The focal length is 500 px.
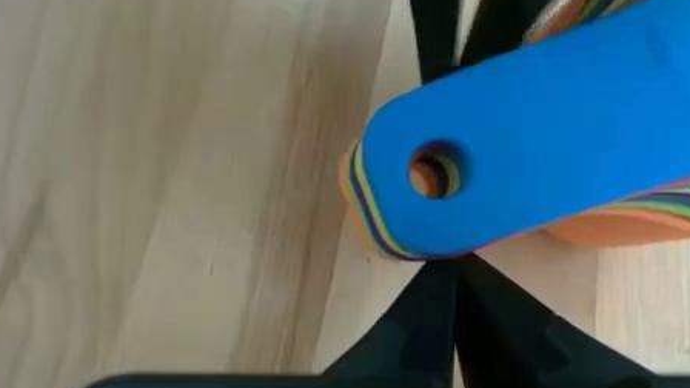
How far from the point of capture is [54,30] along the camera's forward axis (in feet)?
0.43

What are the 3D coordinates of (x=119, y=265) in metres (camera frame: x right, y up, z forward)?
(-0.052, -0.017, 0.124)

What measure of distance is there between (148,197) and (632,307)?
0.16 m

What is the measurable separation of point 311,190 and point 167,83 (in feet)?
0.15

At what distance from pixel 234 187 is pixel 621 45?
0.10 m

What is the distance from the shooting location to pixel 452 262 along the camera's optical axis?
96mm

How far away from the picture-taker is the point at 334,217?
0.468 ft

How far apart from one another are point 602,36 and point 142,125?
110mm

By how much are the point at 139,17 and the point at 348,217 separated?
78 millimetres

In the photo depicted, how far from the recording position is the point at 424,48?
113mm

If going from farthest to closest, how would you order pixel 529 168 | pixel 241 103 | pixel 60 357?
pixel 241 103 > pixel 60 357 > pixel 529 168

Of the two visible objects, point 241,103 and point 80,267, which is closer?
point 80,267

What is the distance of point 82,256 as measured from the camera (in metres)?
0.12

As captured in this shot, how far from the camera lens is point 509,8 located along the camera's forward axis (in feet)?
0.33

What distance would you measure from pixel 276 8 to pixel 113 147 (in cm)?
6.2

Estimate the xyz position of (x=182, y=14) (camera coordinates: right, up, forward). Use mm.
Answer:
(-45, 50, 144)

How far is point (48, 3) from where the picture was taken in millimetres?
134

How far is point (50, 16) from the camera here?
0.13 meters

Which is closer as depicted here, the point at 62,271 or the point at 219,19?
the point at 62,271

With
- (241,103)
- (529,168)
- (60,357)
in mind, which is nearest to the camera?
(529,168)

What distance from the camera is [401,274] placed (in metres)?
0.14

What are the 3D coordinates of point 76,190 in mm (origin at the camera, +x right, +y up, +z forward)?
(-63, 1, 125)
